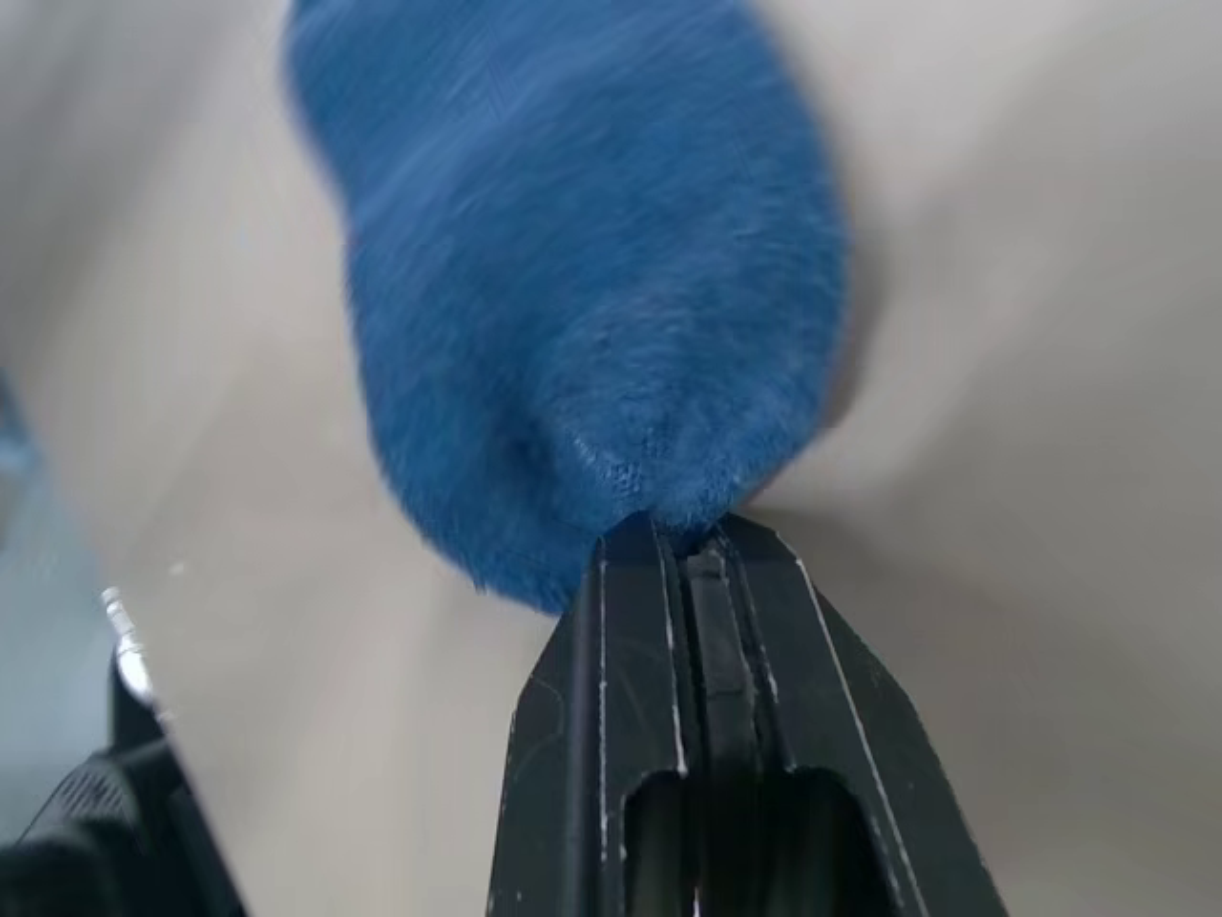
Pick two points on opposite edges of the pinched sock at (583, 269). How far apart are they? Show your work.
Actual span ≈ 7.1 cm
Edges: (354, 322), (838, 212)
Span in pixels = √((838 − 354)² + (322 − 212)²) = 496 px
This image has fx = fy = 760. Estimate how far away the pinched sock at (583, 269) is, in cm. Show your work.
Distance from the camera = focal length × actual span / span in pixels = 760 × 7.1 / 496 = 10.9 cm
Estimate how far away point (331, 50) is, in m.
0.138
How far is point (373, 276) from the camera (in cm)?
11.5
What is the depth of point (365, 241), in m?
0.120
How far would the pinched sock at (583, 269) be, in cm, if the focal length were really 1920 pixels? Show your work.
Distance from the camera = focal length × actual span / span in pixels = 1920 × 7.1 / 496 = 27.5 cm
